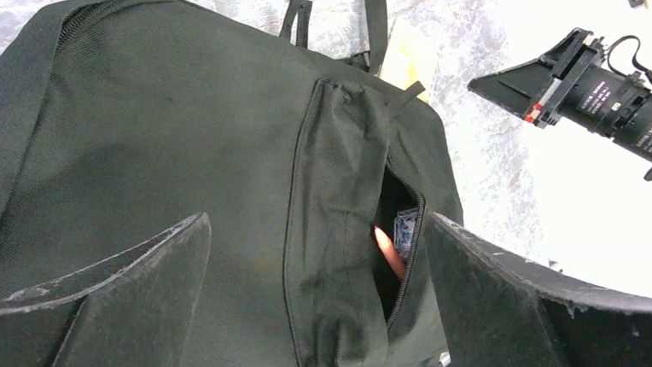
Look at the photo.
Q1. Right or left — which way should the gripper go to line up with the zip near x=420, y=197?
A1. right

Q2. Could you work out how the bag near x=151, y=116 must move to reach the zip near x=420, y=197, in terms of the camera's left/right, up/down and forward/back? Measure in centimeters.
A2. right 17.9, then down 5.3, then forward 2.8

